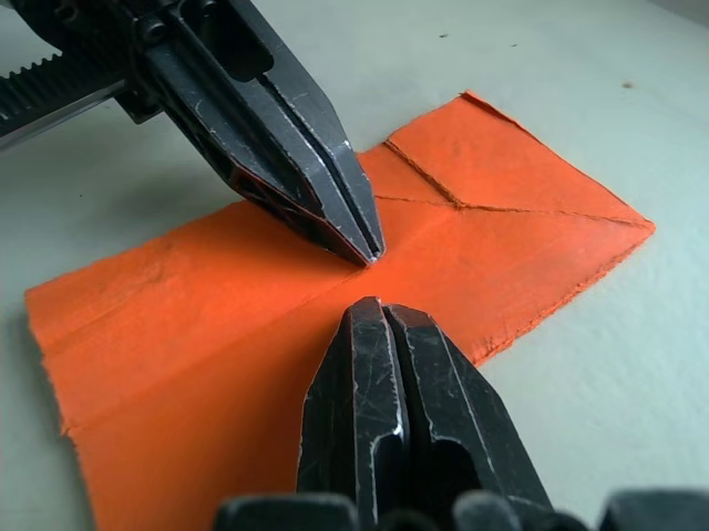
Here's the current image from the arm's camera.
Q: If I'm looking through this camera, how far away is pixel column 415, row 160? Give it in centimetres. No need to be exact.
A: 14 centimetres
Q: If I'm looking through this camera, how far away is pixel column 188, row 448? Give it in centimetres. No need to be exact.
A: 9 centimetres
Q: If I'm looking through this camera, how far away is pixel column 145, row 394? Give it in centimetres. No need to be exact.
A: 10 centimetres
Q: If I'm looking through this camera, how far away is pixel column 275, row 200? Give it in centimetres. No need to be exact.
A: 11 centimetres
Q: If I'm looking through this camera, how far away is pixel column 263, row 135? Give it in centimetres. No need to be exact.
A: 10 centimetres
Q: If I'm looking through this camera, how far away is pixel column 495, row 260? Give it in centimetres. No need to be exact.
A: 12 centimetres
